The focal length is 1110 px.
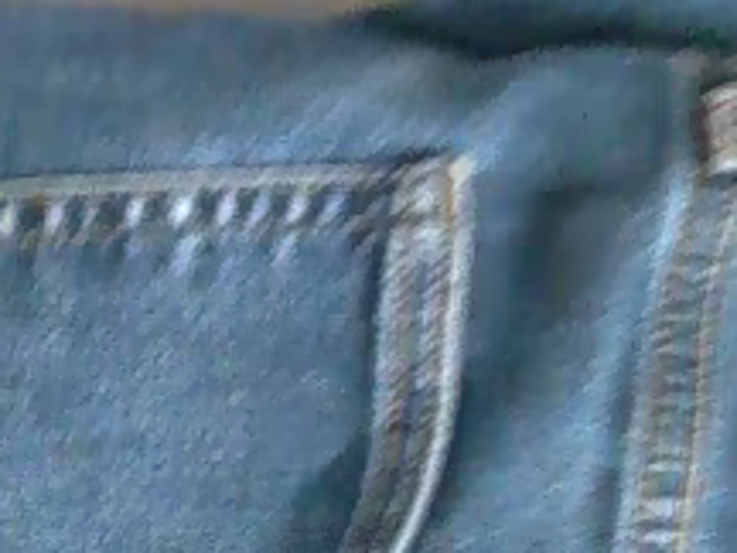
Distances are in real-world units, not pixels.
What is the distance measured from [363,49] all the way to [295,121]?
1.9 cm

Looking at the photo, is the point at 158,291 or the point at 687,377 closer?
the point at 158,291

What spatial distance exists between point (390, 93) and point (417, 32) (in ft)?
0.08

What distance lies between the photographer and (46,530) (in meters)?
0.18

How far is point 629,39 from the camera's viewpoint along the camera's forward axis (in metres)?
0.20

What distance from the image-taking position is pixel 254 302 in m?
0.18

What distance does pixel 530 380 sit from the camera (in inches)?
7.78

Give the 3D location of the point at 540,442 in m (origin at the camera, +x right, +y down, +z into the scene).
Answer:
(0.031, 0.030, 0.199)

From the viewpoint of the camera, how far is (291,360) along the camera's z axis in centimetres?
18.7

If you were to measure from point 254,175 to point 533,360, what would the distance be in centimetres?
5.9

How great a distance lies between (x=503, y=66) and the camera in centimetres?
19.6

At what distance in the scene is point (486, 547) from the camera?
7.78 inches

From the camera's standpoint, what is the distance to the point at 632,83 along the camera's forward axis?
0.643ft

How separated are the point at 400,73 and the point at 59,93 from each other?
0.186ft

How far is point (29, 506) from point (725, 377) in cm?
12.4

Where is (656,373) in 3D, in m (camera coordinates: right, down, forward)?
(0.052, 0.018, 0.202)

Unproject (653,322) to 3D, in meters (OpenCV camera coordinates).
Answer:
(0.051, 0.008, 0.201)

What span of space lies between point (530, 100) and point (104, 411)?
0.293 ft

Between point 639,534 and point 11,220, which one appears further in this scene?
point 639,534

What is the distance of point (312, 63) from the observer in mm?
187
